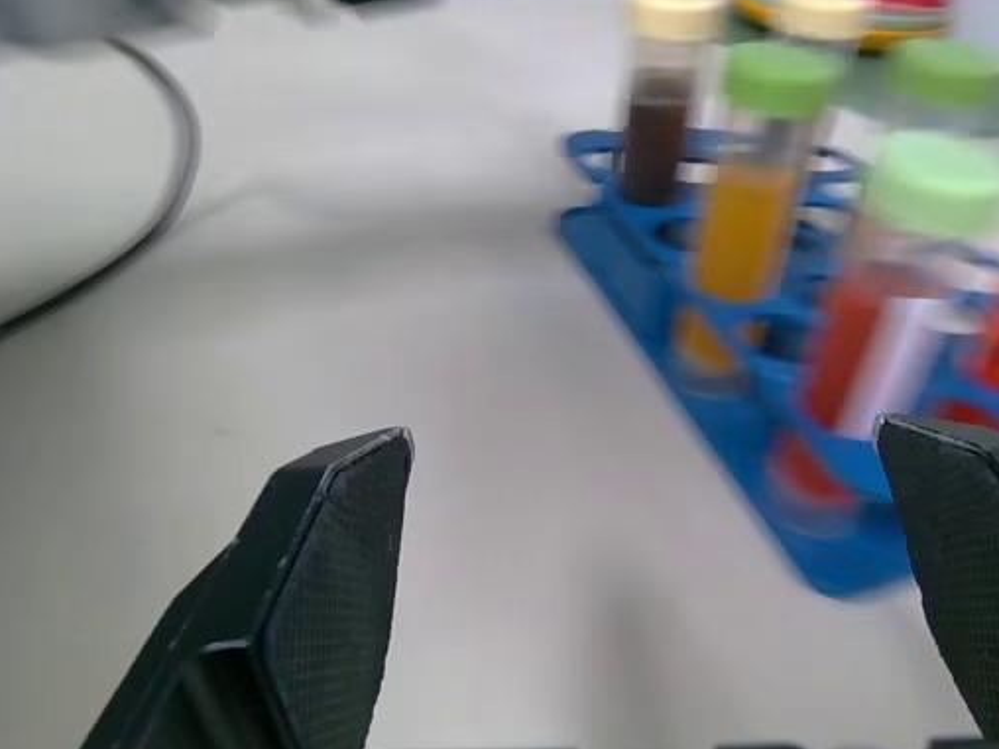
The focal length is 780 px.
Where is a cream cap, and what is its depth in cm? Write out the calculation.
Position in the image: (667, 12)
Edge pixels: (630, 12), (724, 12)
Apparent size = 724 − 630 = 94 px
Physical size ≈ 3.6 cm
Distance = focal length × physical size / apparent size = 780 × 3.6 / 94 = 29.9 cm
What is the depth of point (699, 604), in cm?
21.9
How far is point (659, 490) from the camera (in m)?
0.254
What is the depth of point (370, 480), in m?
0.088
